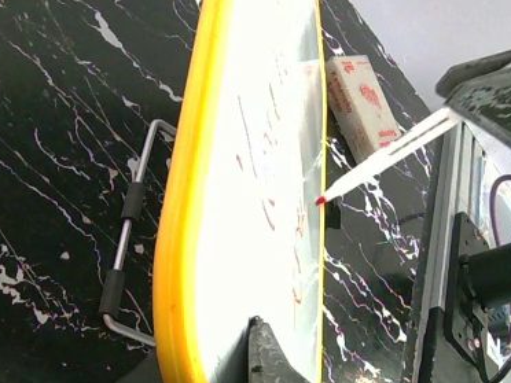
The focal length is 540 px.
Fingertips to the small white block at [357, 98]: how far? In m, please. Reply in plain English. The fingertips are 0.437 m from the small white block at [357, 98].
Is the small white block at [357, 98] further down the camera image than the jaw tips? No.
